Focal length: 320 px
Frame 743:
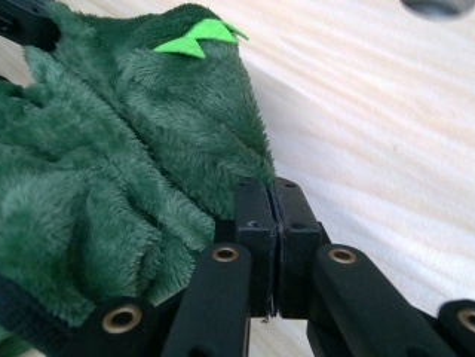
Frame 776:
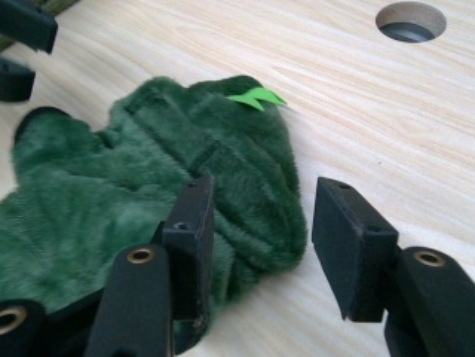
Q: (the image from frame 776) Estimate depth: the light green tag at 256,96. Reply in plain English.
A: The distance from the camera to the light green tag at 256,96 is 186 mm.
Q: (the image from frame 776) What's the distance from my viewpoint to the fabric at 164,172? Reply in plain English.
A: The depth of the fabric at 164,172 is 168 mm.
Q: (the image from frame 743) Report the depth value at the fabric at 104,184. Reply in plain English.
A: The scene depth at the fabric at 104,184 is 107 mm.
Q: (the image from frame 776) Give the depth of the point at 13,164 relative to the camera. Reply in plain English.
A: From the lens, the point at 13,164 is about 182 mm away.
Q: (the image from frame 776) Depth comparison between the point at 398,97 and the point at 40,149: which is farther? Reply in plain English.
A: Seen from the camera, of the point at 398,97 and the point at 40,149 the further one is the point at 398,97.
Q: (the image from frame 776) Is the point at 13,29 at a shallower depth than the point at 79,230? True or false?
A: False
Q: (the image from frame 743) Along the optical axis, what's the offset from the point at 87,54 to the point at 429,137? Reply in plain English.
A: The camera's distance to the point at 429,137 is greater than its distance to the point at 87,54 by 31 mm.
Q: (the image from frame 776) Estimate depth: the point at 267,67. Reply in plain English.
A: The estimated depth of the point at 267,67 from the camera is 240 mm.
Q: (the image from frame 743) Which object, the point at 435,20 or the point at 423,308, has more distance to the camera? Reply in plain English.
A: Out of the point at 435,20 and the point at 423,308, the one further from the camera is the point at 435,20.
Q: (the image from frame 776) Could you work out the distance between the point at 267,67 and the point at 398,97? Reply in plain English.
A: The point at 267,67 and the point at 398,97 sit about 92 mm from each other.
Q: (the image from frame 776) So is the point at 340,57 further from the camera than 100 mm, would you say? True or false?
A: True
